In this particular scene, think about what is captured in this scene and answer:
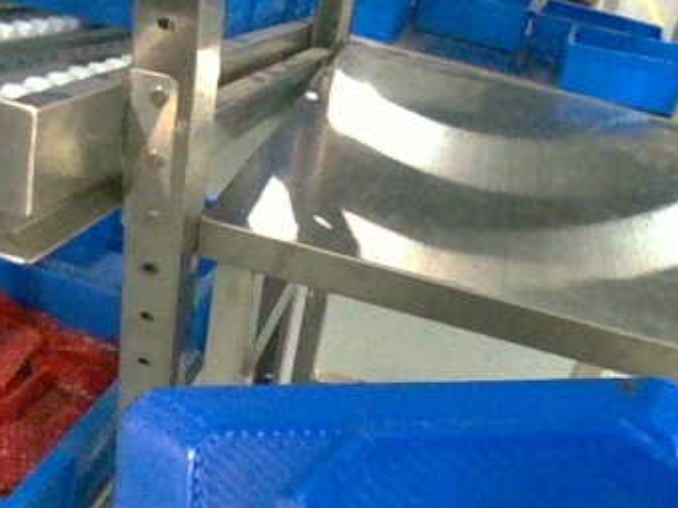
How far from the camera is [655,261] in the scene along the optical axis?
77.2 centimetres

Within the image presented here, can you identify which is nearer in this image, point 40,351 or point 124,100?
point 124,100

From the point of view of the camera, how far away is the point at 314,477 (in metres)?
0.070

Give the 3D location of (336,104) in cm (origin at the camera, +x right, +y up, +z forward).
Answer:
(-0.5, 17.8, 99.0)

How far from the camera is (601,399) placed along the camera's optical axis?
2.72 inches

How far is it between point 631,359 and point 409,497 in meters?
0.629

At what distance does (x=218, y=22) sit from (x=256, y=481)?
0.559 metres

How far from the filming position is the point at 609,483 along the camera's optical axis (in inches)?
2.58

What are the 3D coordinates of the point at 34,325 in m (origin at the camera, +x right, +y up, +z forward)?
(-0.426, -0.100, 1.102)

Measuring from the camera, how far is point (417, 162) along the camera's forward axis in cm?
88.1

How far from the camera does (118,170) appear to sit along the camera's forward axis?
606 mm

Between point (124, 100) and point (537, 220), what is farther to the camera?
point (537, 220)

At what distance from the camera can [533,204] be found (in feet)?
2.771

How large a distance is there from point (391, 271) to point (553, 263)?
0.528 feet

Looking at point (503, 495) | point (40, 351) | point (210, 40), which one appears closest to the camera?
point (503, 495)

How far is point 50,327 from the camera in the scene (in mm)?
1107

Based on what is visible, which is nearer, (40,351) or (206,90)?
(206,90)

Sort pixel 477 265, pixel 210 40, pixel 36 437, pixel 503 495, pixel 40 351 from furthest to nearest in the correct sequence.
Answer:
1. pixel 40 351
2. pixel 36 437
3. pixel 477 265
4. pixel 210 40
5. pixel 503 495

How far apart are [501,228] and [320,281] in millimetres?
200

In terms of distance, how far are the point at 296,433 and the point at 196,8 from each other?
20.54 inches

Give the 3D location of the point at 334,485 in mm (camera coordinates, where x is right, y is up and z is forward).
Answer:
(0, -20, 69)

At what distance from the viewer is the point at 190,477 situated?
0.245 ft

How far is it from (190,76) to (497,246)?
31.8 centimetres
